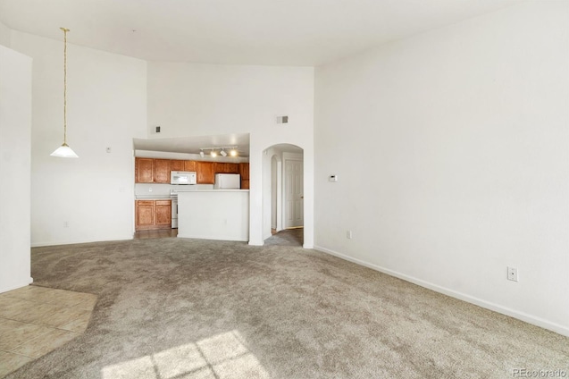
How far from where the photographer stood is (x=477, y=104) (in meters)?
2.78

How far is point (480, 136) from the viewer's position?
275cm

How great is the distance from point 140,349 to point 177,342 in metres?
0.25

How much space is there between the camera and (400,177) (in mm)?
3513

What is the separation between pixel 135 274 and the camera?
3564 millimetres

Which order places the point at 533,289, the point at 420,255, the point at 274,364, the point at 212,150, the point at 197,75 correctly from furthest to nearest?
the point at 212,150
the point at 197,75
the point at 420,255
the point at 533,289
the point at 274,364

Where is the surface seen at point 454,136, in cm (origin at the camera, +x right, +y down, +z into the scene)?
(197, -62, 296)

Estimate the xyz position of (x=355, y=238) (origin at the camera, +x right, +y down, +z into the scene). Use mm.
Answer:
(1175, 801, 4190)

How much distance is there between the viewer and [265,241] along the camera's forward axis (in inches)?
227

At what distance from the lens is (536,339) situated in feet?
6.96

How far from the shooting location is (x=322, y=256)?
179 inches

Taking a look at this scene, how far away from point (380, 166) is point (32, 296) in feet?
15.3

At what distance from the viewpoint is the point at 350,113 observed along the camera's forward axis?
4.28 m

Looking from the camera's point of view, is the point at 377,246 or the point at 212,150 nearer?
the point at 377,246

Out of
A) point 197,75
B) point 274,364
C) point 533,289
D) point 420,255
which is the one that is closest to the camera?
point 274,364

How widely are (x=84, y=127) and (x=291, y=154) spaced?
501cm

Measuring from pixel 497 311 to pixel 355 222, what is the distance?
79.4 inches

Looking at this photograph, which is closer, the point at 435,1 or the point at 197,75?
the point at 435,1

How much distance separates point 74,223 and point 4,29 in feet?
12.2

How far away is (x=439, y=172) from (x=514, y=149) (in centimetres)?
71

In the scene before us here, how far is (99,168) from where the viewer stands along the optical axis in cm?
566

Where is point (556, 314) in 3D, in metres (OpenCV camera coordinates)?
(2.42, 1.11, 2.27)

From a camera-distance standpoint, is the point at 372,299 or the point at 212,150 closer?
the point at 372,299
